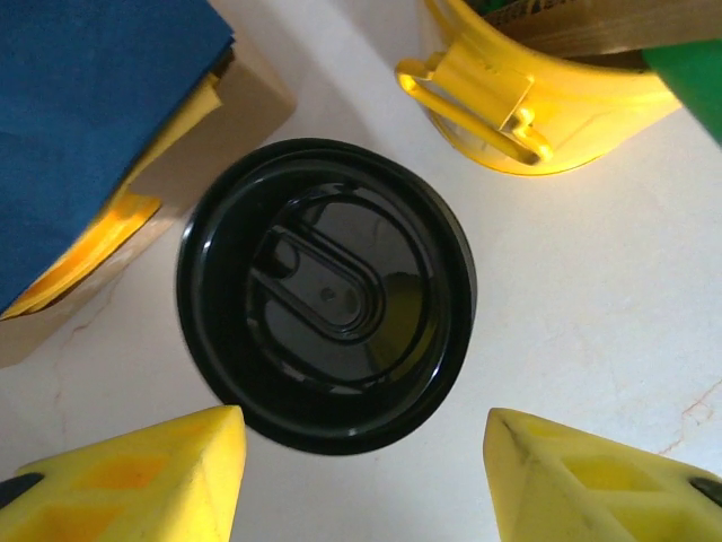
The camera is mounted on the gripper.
> Do you think the black lid seen at column 327, row 294 or the yellow pot seen at column 530, row 102 is closer to the camera? Use a full sentence.
In the comparison between the black lid seen at column 327, row 294 and the yellow pot seen at column 530, row 102, the closer to the camera is the yellow pot.
> If you measured from the camera, how much farther would pixel column 416, row 369 be than pixel column 535, row 24, in cm? Use a full sentence.
Along the depth axis, pixel column 416, row 369 lies beyond pixel column 535, row 24 by 4.6 cm.
> Can you see whether pixel column 624, row 366 or pixel column 236, row 192 is farther from the camera? Use a full sentence.
Of pixel column 624, row 366 and pixel column 236, row 192, the more distant from the viewpoint is pixel column 624, row 366.
> Tell me the distance from the viewpoint to pixel column 230, row 45. (in cm) Use a full sentence.
Measured from the camera, pixel column 230, row 45 is 13.5 cm away.
